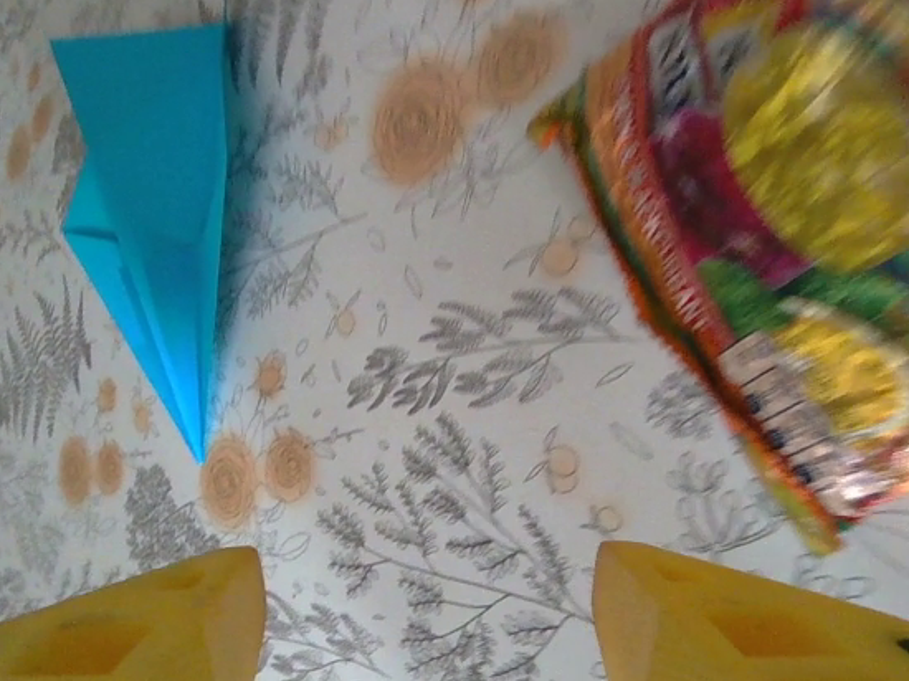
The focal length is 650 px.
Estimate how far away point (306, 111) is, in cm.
26.8
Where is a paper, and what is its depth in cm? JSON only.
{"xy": [142, 223], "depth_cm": 28.1}
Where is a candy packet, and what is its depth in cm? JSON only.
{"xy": [752, 144], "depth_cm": 13.5}
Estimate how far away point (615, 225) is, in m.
0.16
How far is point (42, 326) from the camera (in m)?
0.41
